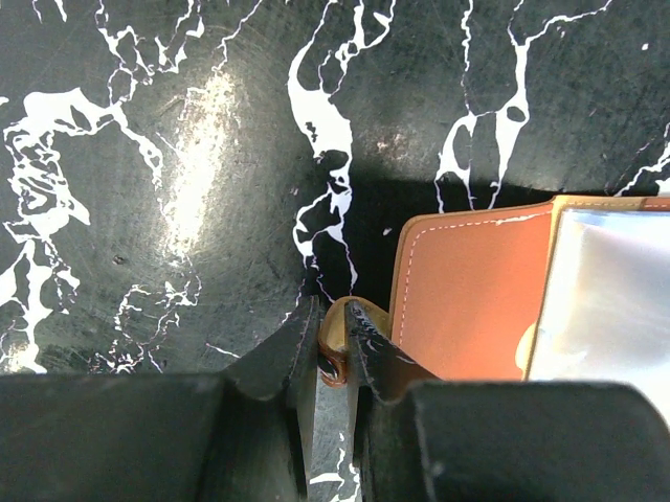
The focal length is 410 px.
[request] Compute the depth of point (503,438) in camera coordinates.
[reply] 3.0 centimeters.
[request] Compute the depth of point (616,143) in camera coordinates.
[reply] 13.9 centimeters.
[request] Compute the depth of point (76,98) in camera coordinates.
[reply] 12.4 centimeters.
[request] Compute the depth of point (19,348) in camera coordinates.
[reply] 15.5 centimeters.
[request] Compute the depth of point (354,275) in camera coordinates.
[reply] 15.1 centimeters.
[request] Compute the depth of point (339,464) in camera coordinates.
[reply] 18.6 centimeters.
